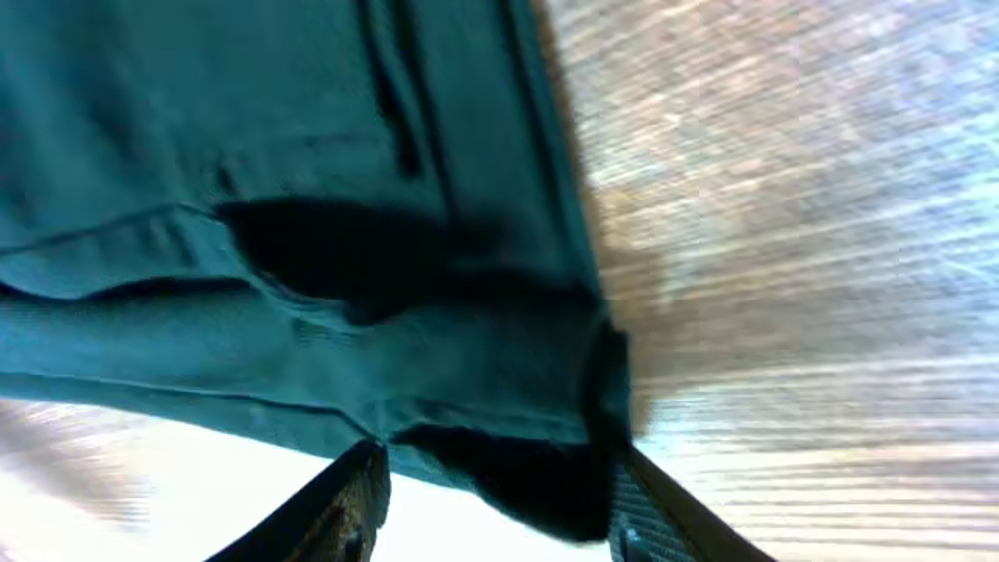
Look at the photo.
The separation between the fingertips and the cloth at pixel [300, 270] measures 5 cm.
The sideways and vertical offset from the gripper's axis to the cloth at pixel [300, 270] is 4 cm to the left and 3 cm up.
